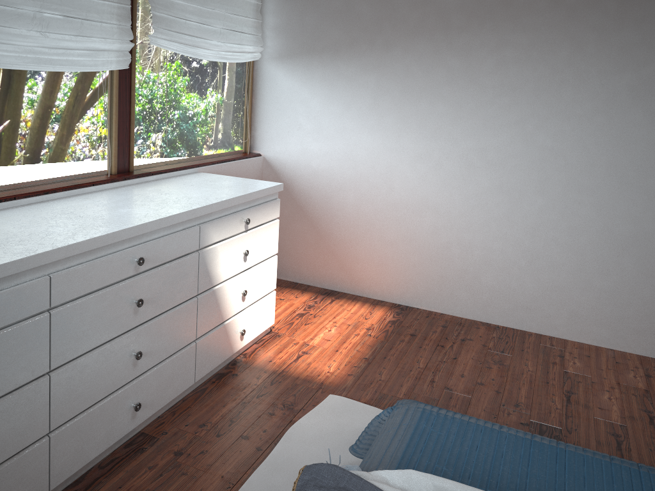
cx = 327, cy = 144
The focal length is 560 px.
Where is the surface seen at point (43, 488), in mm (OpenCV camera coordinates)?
(-925, 1122, 1820)

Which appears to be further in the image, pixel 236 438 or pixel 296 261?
pixel 296 261

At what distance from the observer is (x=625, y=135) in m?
3.18

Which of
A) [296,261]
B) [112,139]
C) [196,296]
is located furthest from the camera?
[296,261]

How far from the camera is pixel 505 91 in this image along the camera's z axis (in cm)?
342

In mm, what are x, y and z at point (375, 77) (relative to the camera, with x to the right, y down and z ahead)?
(320, -448, 3749)

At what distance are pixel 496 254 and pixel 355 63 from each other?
5.06 feet

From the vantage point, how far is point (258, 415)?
2.43 m

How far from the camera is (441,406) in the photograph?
2.58 meters

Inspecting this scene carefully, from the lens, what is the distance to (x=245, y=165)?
3.92 meters

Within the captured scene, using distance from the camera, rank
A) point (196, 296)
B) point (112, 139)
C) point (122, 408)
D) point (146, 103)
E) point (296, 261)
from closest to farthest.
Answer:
point (122, 408) → point (196, 296) → point (112, 139) → point (146, 103) → point (296, 261)

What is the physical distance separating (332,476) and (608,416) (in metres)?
1.74

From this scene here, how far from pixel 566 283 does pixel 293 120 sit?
2067mm

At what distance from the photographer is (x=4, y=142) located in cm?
236

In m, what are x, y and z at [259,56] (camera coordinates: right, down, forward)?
(-0.49, -0.63, 4.01)

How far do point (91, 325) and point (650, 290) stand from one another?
2942 mm

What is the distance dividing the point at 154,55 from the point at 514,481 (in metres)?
2.62

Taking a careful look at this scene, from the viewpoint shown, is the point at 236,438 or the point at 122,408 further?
the point at 236,438

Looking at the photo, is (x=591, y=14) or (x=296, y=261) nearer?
(x=591, y=14)

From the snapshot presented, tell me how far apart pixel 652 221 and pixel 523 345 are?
1.02 m

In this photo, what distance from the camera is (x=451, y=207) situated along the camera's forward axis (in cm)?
360

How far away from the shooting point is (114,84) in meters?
2.88

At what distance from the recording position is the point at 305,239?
159 inches
